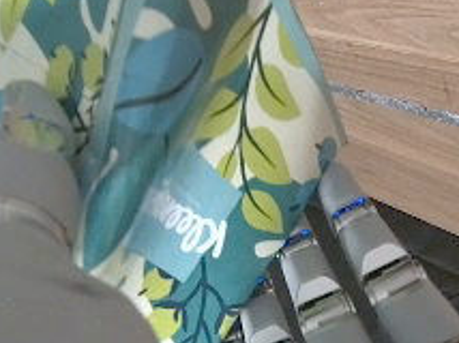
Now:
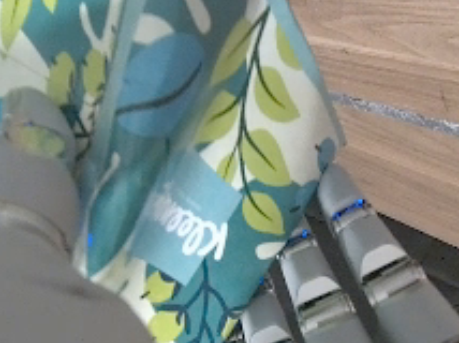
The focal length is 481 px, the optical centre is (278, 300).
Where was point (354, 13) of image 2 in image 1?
[358, 7]
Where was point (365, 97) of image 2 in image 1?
[368, 88]
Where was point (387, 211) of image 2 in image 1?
[389, 200]
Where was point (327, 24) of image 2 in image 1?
[330, 17]
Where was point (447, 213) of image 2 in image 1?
[449, 202]
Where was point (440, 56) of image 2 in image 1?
[443, 49]
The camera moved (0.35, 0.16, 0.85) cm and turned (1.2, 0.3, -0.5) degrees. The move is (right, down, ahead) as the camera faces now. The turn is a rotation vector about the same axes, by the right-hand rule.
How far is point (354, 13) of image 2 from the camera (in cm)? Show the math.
Same point in image 1: (358, 7)
Lens distortion: small, but non-square pixels can throw off triangulation
Depth ~ 39.4 cm
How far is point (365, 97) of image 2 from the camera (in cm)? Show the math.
Same point in image 1: (368, 88)
Lens distortion: small, but non-square pixels can throw off triangulation
Depth ~ 49.7 cm
